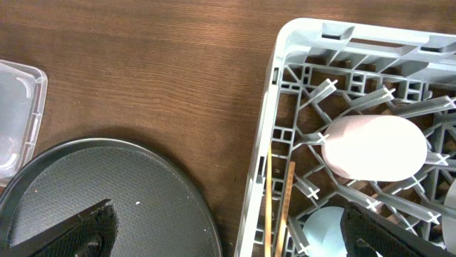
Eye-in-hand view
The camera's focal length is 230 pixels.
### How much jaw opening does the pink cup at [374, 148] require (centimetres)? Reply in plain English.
To grasp the pink cup at [374, 148], the gripper must open about 6.3cm.

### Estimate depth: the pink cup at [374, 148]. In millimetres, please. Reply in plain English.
The pink cup at [374, 148] appears at a camera distance of 203mm.

